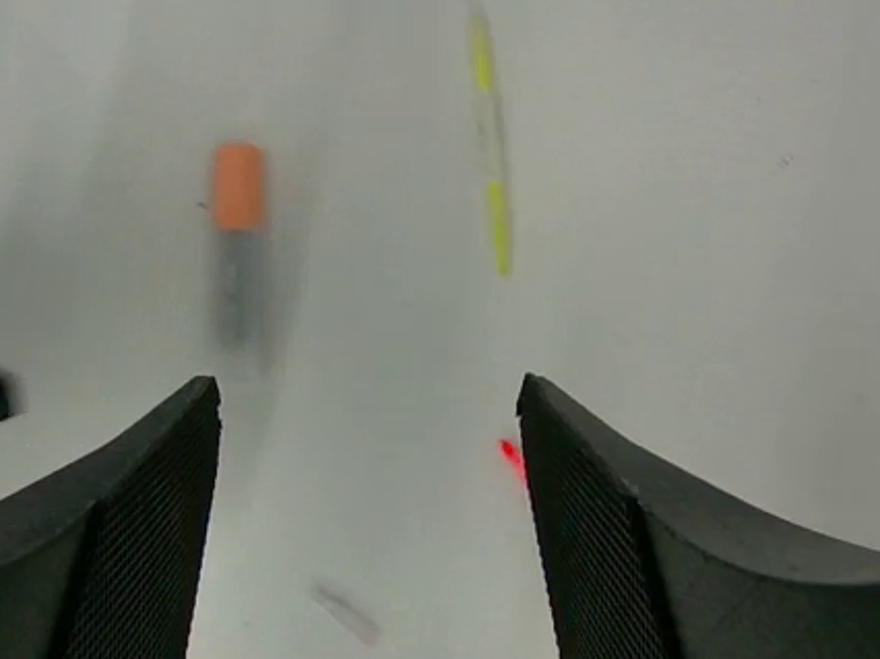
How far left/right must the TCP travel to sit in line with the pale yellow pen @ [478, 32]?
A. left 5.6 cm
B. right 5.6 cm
B
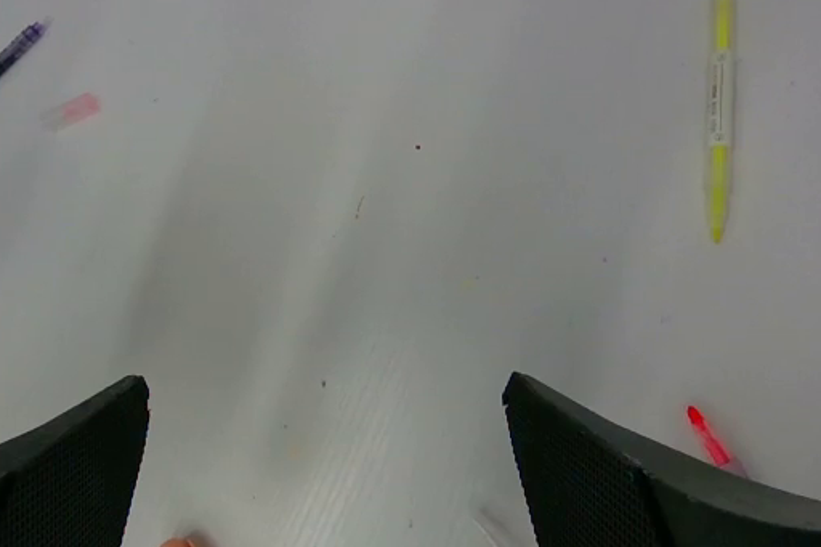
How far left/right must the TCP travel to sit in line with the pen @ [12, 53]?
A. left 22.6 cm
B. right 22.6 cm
A
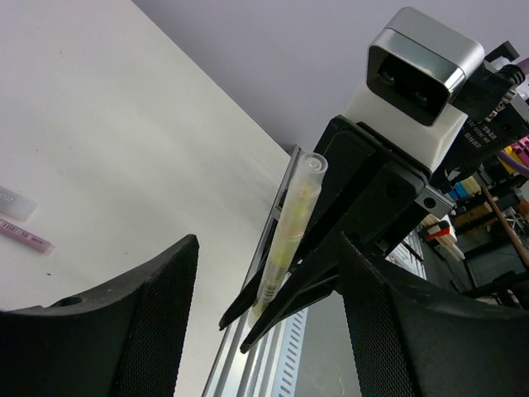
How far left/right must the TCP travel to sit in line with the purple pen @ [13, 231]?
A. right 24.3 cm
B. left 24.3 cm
B
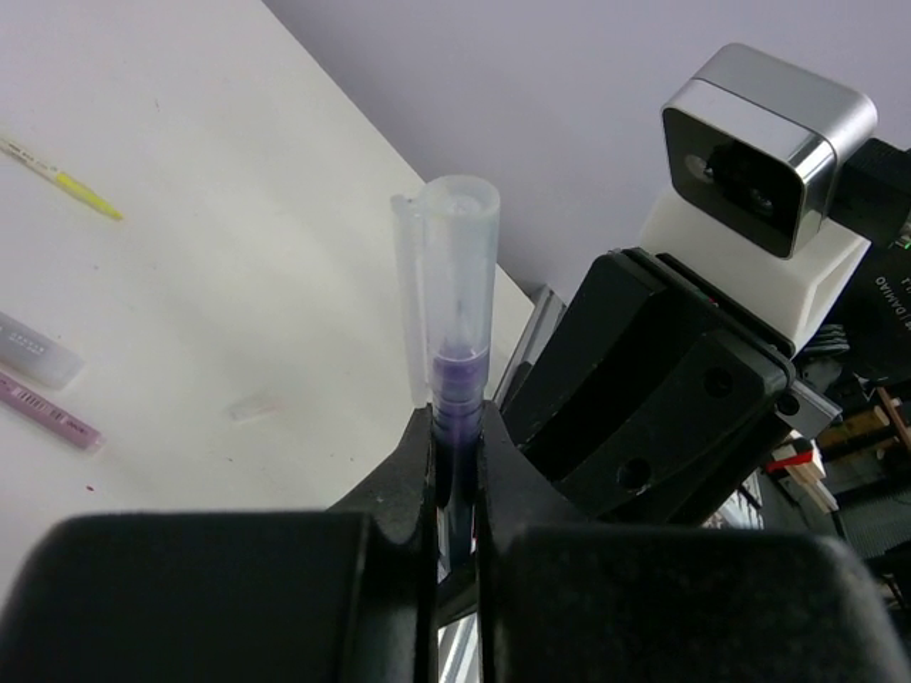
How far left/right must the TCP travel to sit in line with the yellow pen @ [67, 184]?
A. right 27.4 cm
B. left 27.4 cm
B
